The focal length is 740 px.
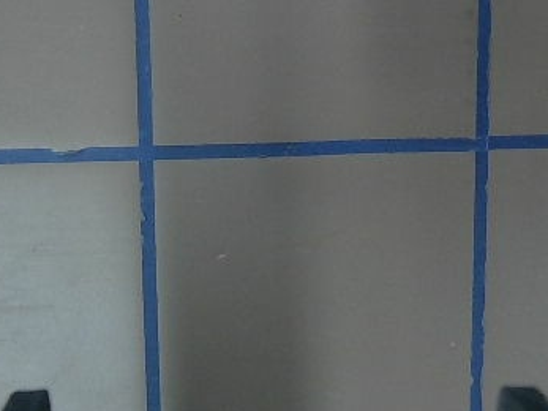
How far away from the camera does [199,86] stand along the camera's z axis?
507mm

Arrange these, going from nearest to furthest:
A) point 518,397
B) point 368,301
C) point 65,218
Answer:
point 518,397, point 65,218, point 368,301

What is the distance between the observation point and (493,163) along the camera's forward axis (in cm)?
54.6

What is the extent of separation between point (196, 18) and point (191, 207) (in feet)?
0.424

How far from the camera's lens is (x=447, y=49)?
53.2 cm

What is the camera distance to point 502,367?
56.2cm

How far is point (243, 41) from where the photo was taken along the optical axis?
1.670ft

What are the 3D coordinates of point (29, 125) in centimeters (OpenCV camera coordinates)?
(-16.6, -5.4, 49.1)

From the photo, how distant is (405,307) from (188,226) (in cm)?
16.9

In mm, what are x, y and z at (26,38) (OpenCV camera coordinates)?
(-165, -111, 486)

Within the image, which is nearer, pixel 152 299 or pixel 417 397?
pixel 152 299

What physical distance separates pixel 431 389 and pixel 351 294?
0.096 m

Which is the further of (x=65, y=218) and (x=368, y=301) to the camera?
(x=368, y=301)

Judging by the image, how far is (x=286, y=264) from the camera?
20.82 inches

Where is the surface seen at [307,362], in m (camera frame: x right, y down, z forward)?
(0.024, 0.114, 0.538)

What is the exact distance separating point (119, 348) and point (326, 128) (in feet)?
0.699

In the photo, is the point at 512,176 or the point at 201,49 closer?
the point at 201,49

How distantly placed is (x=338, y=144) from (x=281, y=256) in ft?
0.291

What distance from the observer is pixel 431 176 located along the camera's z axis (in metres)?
0.539

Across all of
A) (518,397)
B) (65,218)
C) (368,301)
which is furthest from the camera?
(368,301)

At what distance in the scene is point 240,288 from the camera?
52.5 cm

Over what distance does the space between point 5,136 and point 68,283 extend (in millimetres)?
109

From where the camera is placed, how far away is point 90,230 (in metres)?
0.505
